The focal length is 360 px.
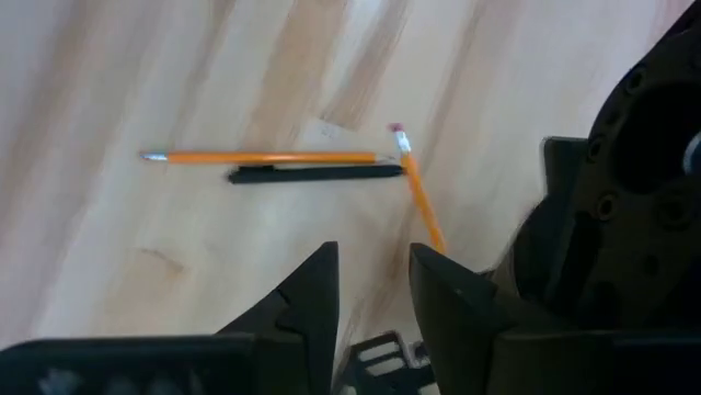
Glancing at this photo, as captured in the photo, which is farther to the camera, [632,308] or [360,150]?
[360,150]

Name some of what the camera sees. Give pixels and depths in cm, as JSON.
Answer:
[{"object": "black pen", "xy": [312, 172], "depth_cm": 27.6}]

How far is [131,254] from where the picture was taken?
265 millimetres

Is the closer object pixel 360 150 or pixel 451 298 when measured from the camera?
pixel 451 298

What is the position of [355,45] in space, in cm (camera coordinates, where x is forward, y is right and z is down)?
(28.5, 0.6, -12.1)

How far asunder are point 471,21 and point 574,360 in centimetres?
30.9

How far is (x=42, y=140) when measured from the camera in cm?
26.5

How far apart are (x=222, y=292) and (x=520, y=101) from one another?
28.1 cm

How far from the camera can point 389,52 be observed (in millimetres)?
287

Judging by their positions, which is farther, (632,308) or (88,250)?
(88,250)

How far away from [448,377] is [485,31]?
293 millimetres

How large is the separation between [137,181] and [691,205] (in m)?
0.302

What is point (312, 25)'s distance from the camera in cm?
28.4

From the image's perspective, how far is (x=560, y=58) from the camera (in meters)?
0.297

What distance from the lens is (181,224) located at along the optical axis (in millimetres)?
269

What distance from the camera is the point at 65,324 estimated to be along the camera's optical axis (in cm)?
25.9

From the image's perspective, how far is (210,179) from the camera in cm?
27.2

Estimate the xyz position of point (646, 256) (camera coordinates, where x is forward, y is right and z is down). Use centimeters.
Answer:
(7.7, 6.5, 1.3)
